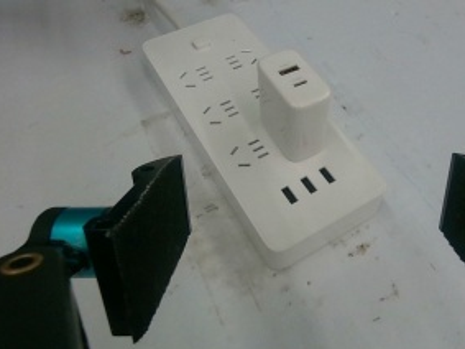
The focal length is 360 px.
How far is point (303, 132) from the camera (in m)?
0.208
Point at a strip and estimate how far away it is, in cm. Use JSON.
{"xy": [227, 74], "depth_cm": 27.0}
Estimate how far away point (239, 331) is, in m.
0.204
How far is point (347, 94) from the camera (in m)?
0.303
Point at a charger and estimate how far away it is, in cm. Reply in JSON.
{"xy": [296, 107], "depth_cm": 19.2}
